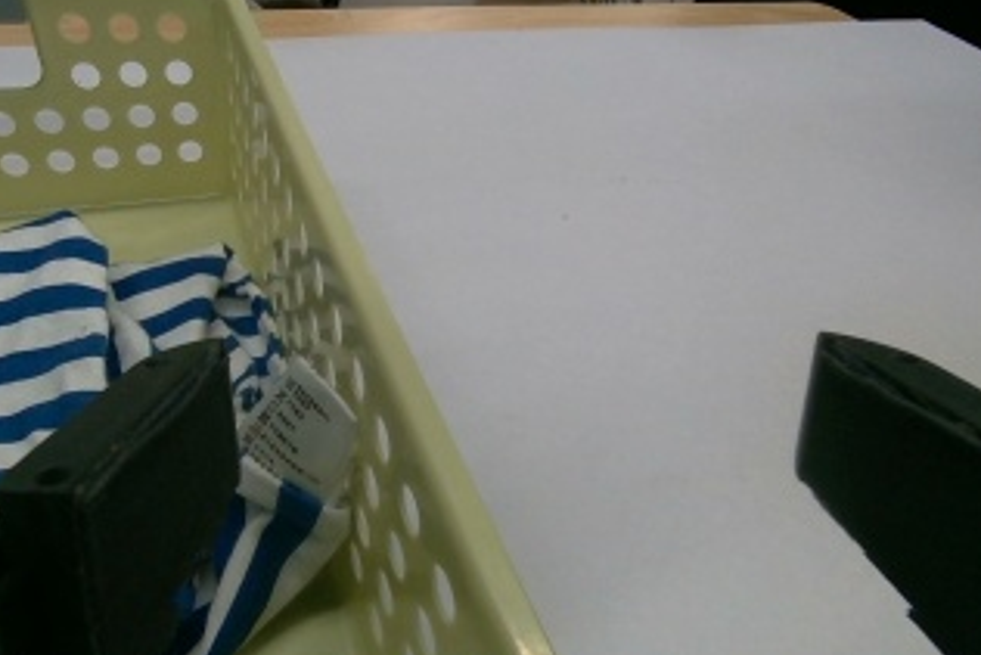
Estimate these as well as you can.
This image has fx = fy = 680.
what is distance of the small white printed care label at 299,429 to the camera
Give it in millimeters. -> 141 mm.
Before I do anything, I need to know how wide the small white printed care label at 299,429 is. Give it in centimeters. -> 2.4 cm.
